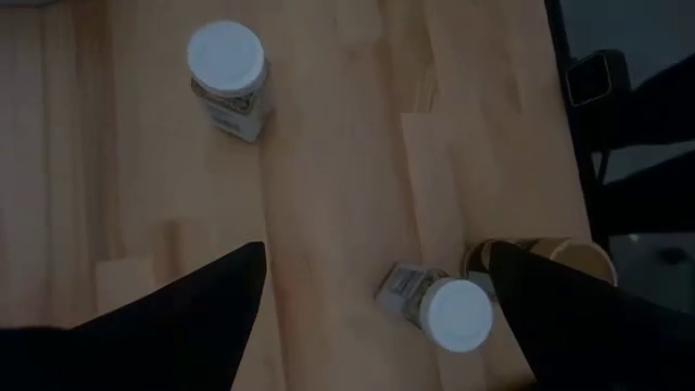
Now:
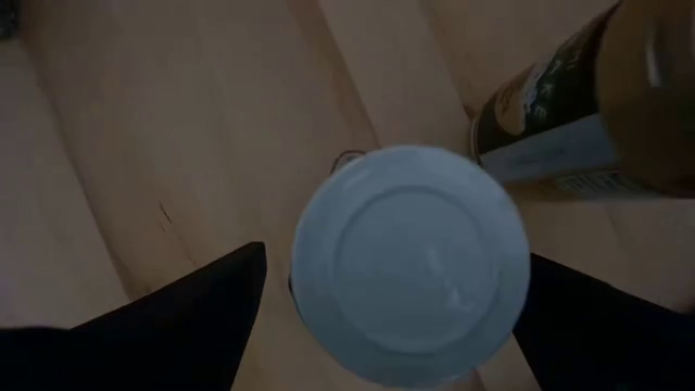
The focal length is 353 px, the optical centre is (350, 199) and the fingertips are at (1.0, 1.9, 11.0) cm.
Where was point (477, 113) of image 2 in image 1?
[470, 248]
